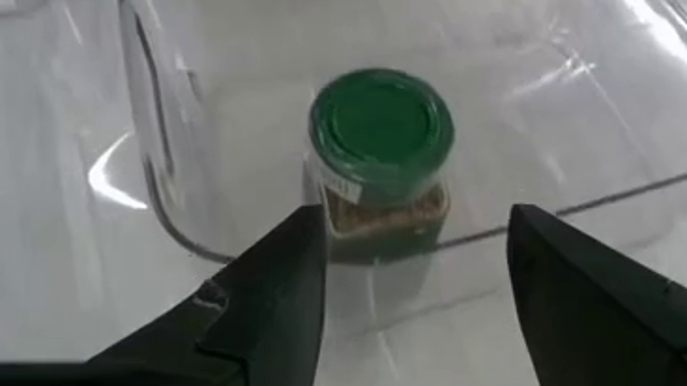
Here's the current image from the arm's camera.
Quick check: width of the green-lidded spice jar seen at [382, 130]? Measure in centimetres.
4
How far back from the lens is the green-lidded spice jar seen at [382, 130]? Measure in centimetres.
18
